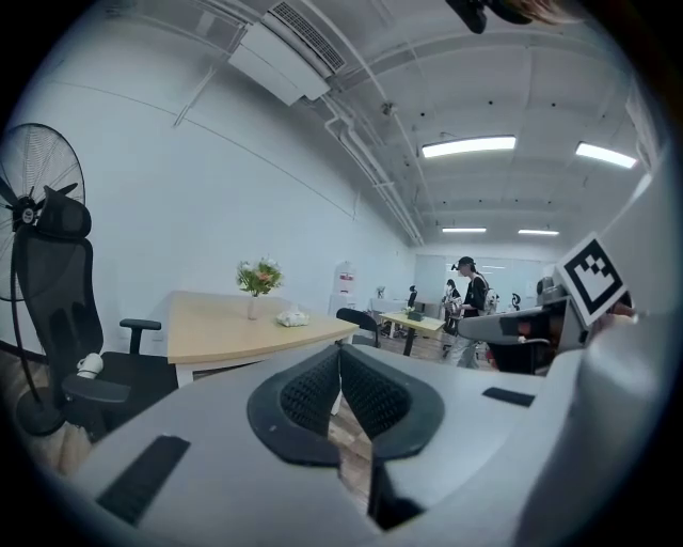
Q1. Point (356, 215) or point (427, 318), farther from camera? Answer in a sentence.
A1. The more distant is point (356, 215).

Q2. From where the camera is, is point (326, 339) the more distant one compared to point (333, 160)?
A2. no

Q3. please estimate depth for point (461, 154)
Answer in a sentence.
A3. Its depth is about 2.22 m.

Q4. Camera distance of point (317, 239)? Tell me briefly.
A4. Roughly 2.02 m from the viewpoint.

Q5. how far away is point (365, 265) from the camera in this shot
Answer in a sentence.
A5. It's about 3.04 m away.

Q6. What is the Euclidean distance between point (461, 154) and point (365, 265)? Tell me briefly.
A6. About 2.90 m.

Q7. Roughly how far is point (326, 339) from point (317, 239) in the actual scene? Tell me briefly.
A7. About 1.46 m.

